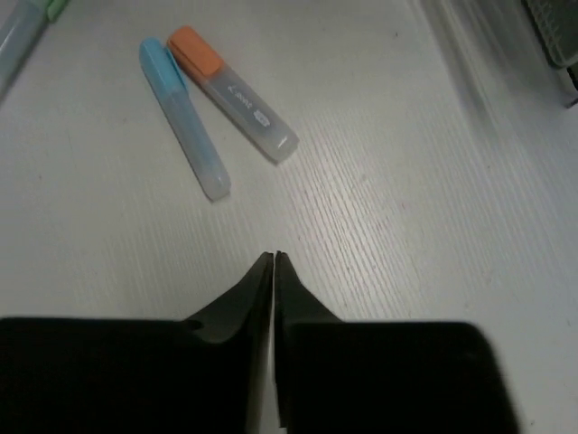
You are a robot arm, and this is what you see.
Measured from the camera, point x=256, y=136 is 23.8 centimetres away.
From the lens, point x=33, y=201 is about 23.9 centimetres away.
The image puts point x=13, y=238 at a depth of 23.5 centimetres.
